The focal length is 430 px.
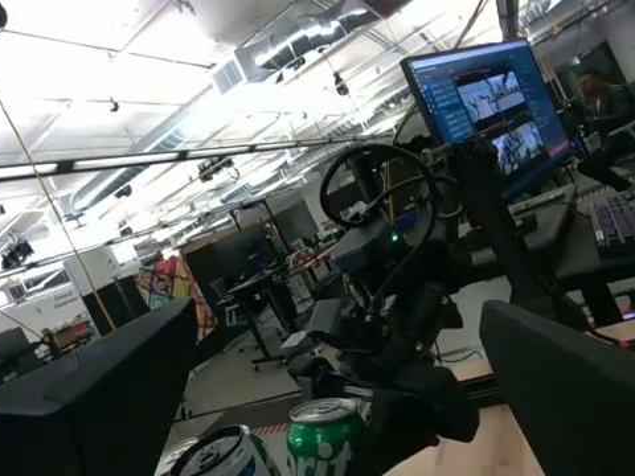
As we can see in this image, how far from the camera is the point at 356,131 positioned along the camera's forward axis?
5187 mm

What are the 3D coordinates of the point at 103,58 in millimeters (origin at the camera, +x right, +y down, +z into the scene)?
(-1624, -1360, 3178)

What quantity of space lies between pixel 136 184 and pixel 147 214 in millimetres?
369

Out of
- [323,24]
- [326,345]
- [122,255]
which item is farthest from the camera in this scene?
[122,255]

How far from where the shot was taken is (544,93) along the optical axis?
1335 mm

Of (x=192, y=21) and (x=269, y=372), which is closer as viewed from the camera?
(x=192, y=21)

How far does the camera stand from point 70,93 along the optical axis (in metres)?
3.33

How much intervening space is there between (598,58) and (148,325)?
5751 millimetres

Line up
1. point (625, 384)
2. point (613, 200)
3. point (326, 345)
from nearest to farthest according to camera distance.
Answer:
point (625, 384) < point (326, 345) < point (613, 200)

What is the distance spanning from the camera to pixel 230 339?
5.39 m

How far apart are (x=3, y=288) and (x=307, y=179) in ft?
11.53

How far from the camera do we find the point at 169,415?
0.09 m

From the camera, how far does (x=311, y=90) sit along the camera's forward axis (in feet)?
16.55

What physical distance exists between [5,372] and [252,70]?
117.57 inches

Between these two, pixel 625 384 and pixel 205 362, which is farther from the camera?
pixel 205 362

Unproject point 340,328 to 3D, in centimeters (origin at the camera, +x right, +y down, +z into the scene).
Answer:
(1.8, 7.4, 35.2)

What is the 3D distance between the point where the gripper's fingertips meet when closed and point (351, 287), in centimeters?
29.2

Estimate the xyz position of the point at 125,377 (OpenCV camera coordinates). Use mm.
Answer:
(-32, 23, 70)

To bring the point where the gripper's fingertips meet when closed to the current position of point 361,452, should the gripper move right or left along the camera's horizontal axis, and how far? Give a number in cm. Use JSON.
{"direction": "right", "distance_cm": 2.6}

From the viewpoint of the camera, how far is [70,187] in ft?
14.73

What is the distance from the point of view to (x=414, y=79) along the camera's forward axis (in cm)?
96.4

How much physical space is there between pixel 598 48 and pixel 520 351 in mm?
5739

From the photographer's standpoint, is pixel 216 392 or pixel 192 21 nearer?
pixel 192 21

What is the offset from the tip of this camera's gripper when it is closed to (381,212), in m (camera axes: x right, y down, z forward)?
(0.057, -0.046, 0.319)

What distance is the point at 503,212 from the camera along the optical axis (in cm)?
62.7

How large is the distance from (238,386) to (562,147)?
3.69m

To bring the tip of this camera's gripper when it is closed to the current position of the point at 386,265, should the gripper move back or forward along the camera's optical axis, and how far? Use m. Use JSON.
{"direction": "forward", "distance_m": 0.284}
